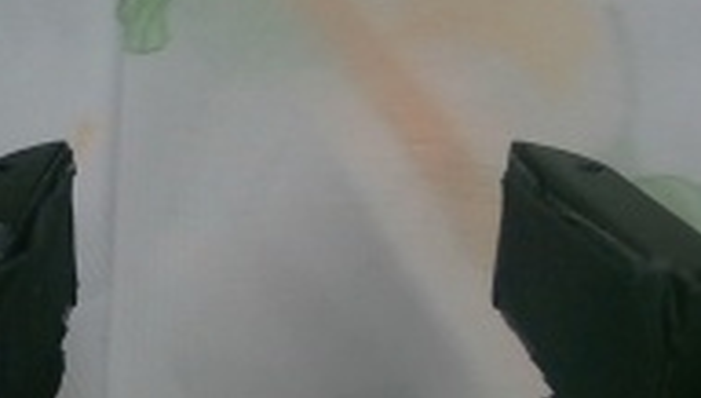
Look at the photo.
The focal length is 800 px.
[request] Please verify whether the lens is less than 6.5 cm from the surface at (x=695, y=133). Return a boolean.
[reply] false
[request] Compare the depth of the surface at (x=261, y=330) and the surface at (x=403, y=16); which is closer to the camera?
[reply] the surface at (x=261, y=330)
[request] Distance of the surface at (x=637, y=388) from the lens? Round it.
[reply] 8 cm
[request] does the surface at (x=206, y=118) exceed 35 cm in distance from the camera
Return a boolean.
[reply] false
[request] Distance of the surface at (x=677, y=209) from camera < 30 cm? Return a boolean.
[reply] true
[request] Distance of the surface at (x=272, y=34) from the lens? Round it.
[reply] 16 cm
